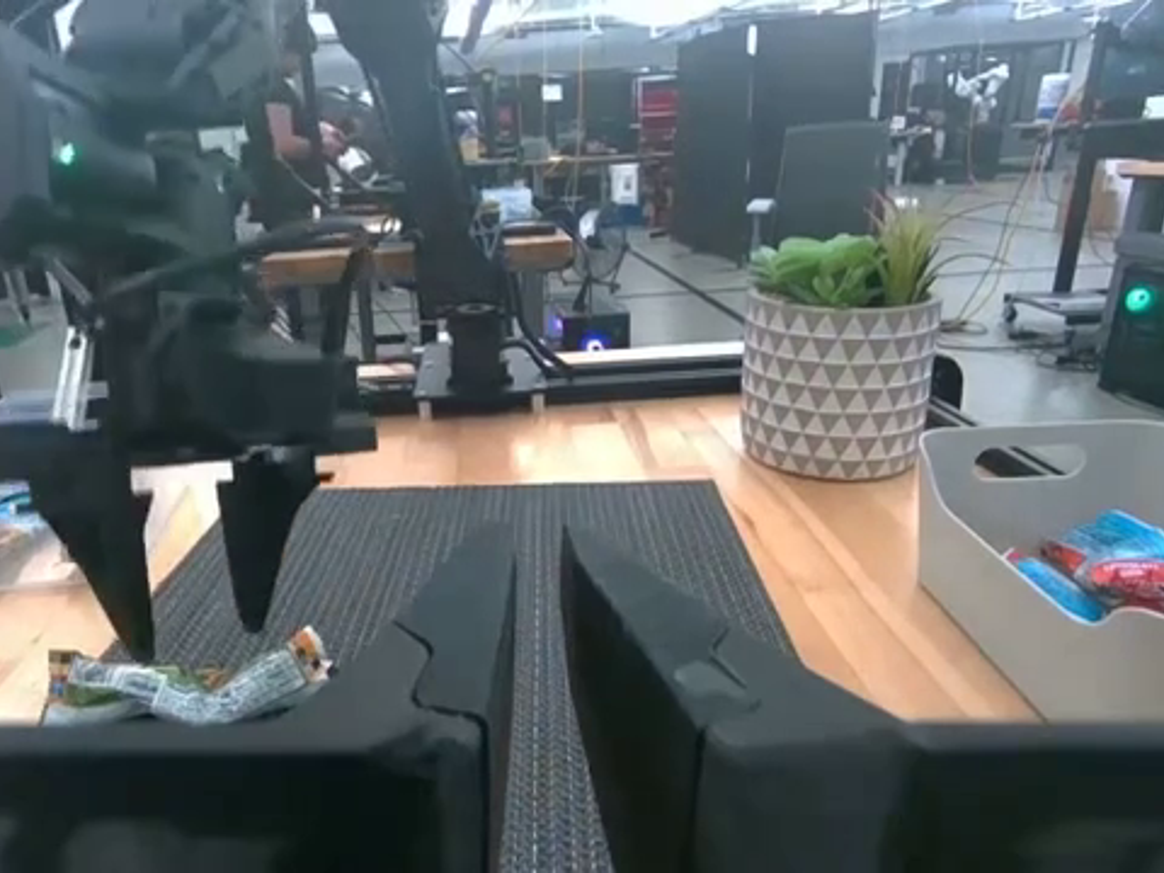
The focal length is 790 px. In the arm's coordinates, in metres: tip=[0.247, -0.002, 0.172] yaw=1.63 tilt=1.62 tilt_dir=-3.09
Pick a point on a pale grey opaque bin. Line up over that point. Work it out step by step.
Pale grey opaque bin: pixel (1136, 668)
Spot straight below the gripper: below the image
Gap right in the image: about 0.219 m
Gap up in the image: about 0.140 m
Image right, in the arm's axes = (cos(yaw), sin(yaw)) = (cos(1.63), sin(1.63)) = (-0.059, 0.998)
Image up, in the arm's axes = (-sin(yaw), cos(yaw)) = (-0.998, -0.059)
Move = gap right * image right + gap up * image up = 0.219 * (-0.059, 0.998) + 0.140 * (-0.998, -0.059) = (-0.153, 0.210) m
Target = tip + move = (0.247, -0.002) + (-0.153, 0.210) = (0.094, 0.208) m
Length of the move = sqrt((-0.153)^2 + 0.210^2) = 0.260 m
Already lined up (within 0.02 m)? 0.260 >= 0.02, so no
